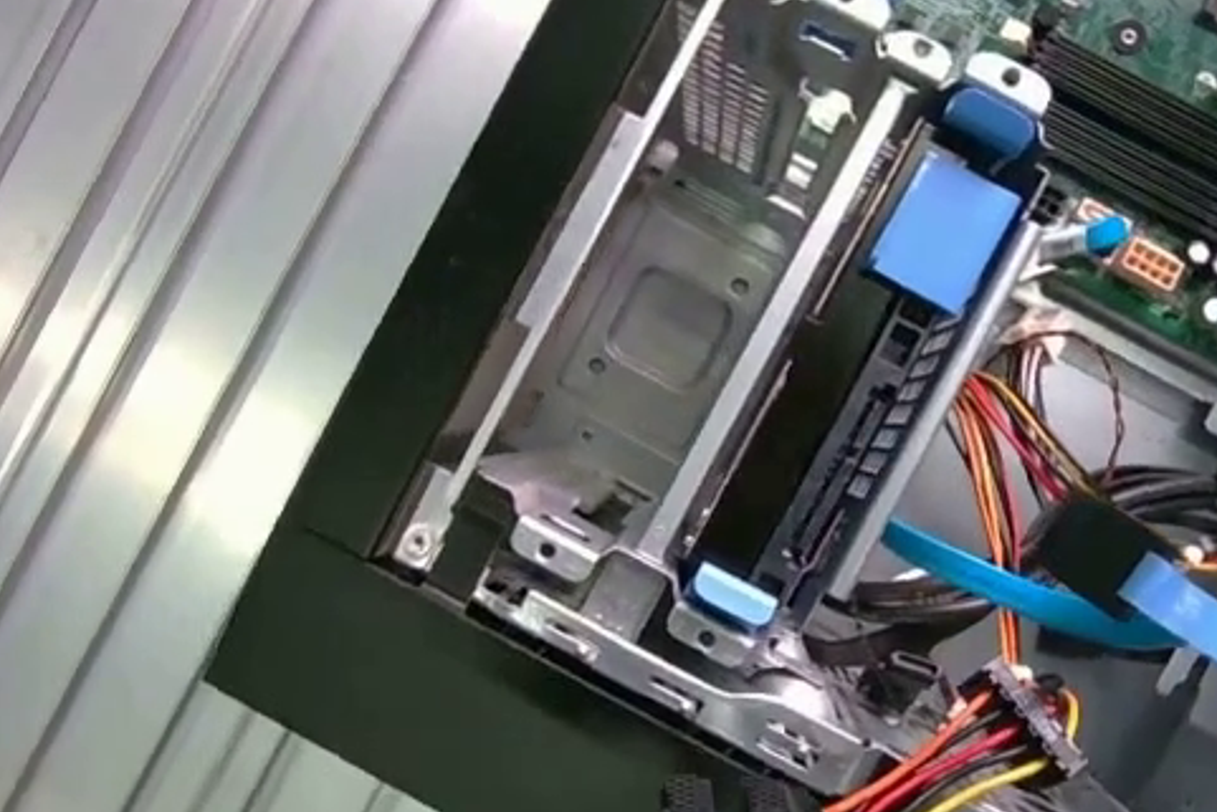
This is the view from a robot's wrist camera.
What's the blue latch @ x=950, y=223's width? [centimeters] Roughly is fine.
2 centimeters.
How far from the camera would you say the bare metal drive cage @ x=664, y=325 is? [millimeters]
357 millimeters.
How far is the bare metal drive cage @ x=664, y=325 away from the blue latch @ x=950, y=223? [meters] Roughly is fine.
0.17 meters.
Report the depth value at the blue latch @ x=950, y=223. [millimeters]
197 millimeters.
